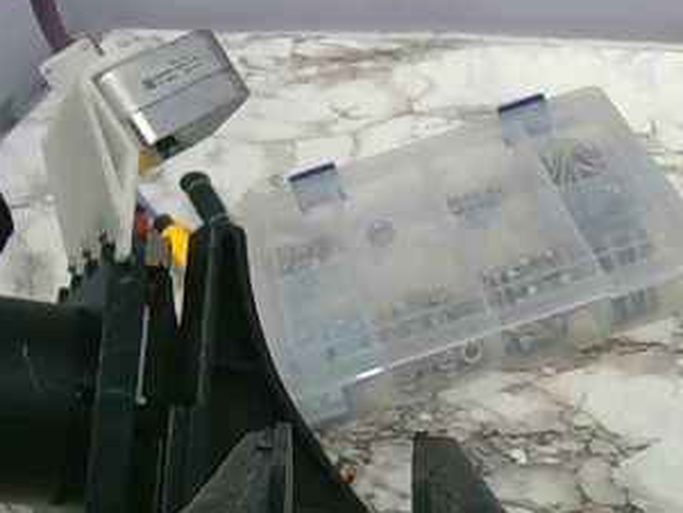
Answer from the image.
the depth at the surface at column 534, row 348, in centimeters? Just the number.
40.1
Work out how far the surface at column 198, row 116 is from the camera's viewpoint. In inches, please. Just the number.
10.2
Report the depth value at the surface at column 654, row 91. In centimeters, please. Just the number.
52.6
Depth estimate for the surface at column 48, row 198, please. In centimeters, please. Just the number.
61.4
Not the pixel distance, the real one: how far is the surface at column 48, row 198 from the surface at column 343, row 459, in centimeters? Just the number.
32.0
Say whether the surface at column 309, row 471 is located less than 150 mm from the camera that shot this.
no
